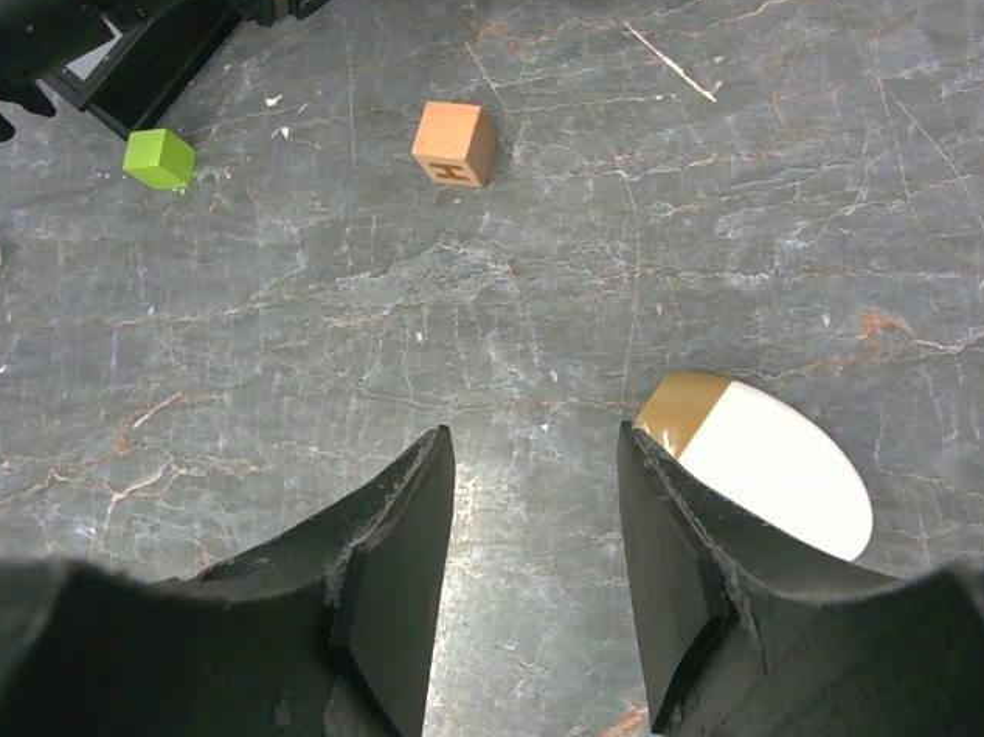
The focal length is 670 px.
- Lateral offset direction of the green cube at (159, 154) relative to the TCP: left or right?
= left
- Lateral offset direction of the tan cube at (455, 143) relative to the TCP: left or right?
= left
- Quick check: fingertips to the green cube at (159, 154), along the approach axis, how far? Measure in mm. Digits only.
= 248
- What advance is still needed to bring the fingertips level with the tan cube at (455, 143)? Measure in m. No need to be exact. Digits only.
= 0.21
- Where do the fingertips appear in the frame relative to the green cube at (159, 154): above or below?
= below
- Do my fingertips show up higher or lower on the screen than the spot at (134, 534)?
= higher
